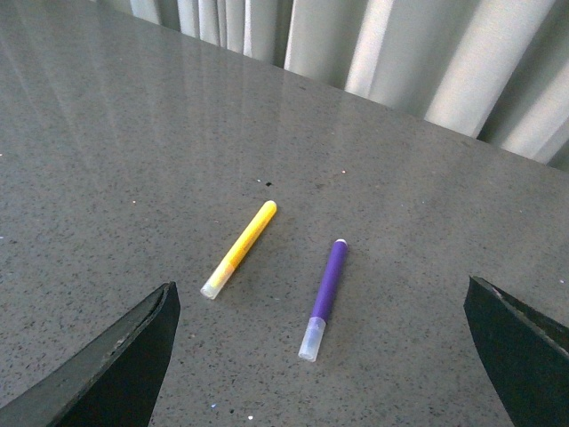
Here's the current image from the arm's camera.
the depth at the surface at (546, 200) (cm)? approximately 48.1cm
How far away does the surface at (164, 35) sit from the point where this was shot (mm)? approximately 707mm
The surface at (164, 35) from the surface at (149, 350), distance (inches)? approximately 30.4in
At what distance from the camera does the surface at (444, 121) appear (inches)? approximately 23.0in
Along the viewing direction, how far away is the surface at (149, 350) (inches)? approximately 3.2in
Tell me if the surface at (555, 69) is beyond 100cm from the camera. no
